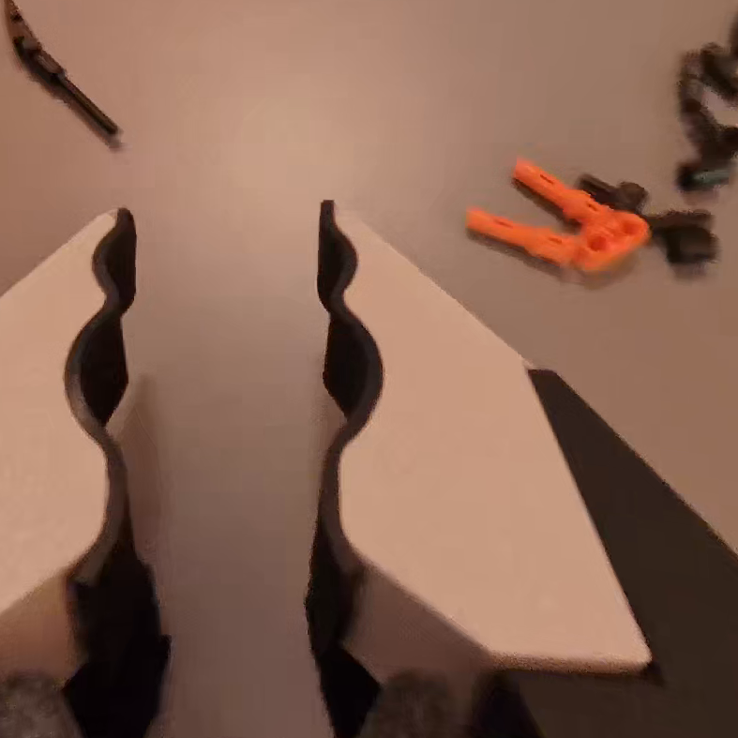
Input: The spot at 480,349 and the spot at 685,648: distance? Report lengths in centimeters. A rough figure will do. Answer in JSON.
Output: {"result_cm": 4}
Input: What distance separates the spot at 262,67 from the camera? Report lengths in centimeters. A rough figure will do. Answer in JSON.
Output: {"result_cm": 20}
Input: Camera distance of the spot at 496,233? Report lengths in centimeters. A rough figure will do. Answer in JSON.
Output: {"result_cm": 18}
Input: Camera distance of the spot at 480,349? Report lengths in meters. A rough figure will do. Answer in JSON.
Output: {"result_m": 0.10}
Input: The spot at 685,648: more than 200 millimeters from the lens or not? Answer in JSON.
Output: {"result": false}
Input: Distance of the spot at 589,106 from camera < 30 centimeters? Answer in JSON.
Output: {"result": true}
